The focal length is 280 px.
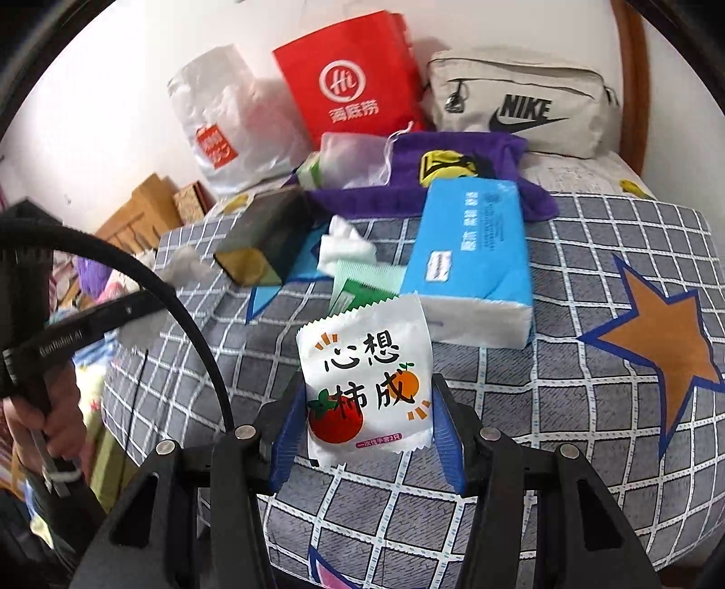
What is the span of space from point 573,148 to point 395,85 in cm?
32.2

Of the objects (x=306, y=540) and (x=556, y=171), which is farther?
(x=556, y=171)

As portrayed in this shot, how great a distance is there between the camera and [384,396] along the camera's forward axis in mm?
104

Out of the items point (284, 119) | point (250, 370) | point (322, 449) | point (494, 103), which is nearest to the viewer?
point (322, 449)

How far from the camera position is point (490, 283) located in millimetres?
159

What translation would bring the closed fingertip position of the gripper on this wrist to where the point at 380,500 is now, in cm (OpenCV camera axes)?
(0.7, 8.6, 1.8)

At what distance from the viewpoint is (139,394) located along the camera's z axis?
0.870 ft

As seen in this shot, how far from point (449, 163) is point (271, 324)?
0.974 ft

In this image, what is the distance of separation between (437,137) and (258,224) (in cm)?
32.2

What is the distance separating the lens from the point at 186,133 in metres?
0.408

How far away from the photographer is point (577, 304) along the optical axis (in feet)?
0.613

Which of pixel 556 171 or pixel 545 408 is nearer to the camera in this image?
pixel 545 408

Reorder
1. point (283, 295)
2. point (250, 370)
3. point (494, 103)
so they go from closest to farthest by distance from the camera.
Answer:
point (250, 370) < point (283, 295) < point (494, 103)

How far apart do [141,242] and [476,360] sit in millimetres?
1501

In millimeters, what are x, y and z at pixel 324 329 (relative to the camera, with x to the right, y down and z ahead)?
(-18, 9, 114)

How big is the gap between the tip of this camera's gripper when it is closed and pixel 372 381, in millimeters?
25

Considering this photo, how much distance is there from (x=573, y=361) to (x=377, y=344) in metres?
0.154

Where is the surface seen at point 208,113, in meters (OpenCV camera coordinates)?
(-0.306, -0.374, 0.370)

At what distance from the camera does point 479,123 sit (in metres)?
0.353

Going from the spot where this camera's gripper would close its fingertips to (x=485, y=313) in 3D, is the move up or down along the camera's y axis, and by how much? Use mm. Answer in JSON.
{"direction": "up", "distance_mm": 33}

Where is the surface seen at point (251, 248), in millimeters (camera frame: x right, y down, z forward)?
(-118, -60, 261)

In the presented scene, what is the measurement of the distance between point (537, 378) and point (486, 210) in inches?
5.22

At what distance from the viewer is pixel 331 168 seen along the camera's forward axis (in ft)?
1.213

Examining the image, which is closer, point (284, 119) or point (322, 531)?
point (322, 531)

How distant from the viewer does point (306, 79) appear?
376 mm

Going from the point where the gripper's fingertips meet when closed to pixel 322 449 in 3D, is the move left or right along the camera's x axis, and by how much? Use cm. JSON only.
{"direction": "left", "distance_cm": 2.0}

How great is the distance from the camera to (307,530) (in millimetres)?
141
